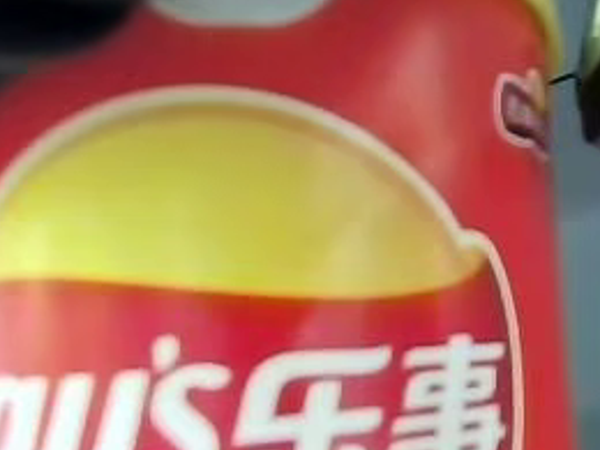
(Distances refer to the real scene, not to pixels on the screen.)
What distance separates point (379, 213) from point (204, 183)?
1.4cm

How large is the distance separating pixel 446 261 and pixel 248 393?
2.0 cm

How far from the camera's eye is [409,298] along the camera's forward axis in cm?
6.0

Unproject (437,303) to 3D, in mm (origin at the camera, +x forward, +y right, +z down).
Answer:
(61, 12, 7)

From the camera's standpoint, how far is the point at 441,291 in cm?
6.2

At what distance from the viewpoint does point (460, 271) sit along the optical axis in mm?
63

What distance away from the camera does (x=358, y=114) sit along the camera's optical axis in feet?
0.200

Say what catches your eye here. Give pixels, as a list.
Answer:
- red can (238, 395)

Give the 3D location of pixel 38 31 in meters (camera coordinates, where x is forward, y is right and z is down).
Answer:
(0.060, -0.019, -0.015)

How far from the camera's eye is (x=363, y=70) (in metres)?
0.061

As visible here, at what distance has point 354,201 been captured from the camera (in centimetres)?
6.0

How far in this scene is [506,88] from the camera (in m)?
0.068

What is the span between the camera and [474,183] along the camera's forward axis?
0.211 ft
